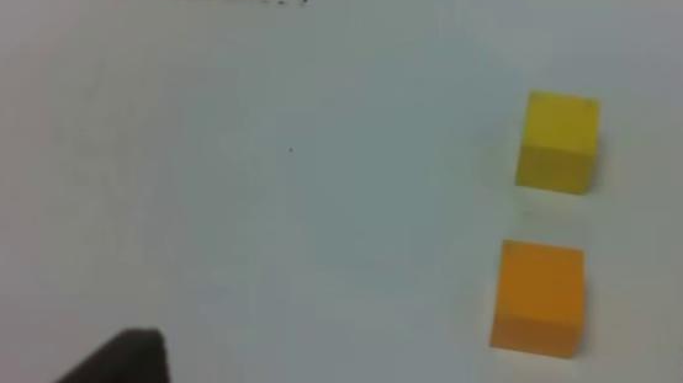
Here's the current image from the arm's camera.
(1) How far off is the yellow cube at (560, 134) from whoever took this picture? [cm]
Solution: Around 41.1 centimetres.
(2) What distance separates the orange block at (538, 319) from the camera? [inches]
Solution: Around 13.6 inches.
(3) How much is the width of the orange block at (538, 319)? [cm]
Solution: Around 3.9 centimetres.
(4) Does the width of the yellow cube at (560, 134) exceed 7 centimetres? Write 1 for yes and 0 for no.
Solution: 0
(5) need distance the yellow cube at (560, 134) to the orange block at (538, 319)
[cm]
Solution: Around 11.3 centimetres.
